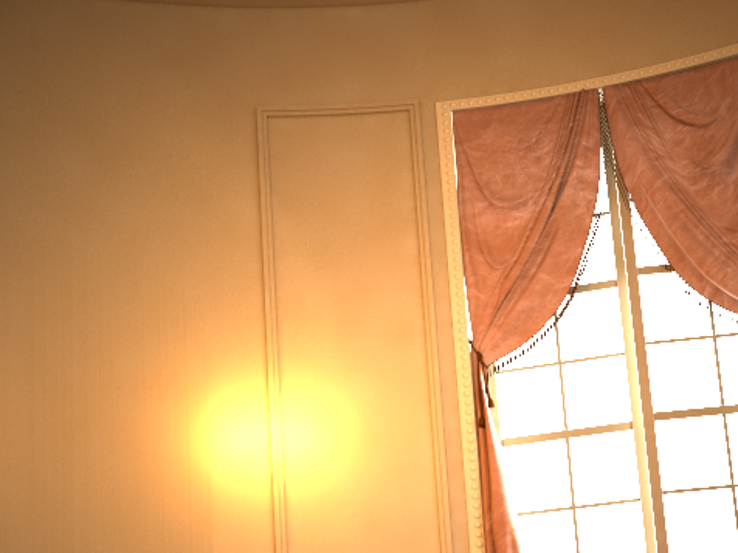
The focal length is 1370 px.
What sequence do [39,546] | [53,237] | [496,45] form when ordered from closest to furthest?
[39,546]
[53,237]
[496,45]

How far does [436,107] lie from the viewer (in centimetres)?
602

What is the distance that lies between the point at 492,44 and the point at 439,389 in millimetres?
1563

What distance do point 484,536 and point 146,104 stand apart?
2303mm

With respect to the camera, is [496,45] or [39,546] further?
[496,45]

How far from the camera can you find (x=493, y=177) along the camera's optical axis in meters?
5.86

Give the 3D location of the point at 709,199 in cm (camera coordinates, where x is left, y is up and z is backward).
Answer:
(-138, 32, -555)

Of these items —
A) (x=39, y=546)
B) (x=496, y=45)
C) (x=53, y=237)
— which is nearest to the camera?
(x=39, y=546)

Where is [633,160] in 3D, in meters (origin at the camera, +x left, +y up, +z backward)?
(-1.09, 0.48, -5.70)

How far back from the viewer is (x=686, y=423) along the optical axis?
5.43m

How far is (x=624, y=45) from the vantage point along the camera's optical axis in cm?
588

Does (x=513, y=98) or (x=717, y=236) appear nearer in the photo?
(x=717, y=236)

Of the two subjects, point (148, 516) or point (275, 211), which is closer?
point (148, 516)

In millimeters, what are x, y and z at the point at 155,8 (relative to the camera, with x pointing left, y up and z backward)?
(907, 1141, -6118)

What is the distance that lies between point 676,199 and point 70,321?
2.48 meters

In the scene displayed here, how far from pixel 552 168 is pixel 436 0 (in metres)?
0.96

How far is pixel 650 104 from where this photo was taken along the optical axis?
228 inches

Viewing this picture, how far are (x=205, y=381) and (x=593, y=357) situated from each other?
5.27ft

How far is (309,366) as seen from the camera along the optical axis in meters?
5.66

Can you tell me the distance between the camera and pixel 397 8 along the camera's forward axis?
620cm

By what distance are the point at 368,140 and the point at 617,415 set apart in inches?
62.7

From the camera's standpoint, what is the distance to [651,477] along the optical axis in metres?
5.36

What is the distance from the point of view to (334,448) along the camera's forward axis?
18.2 ft
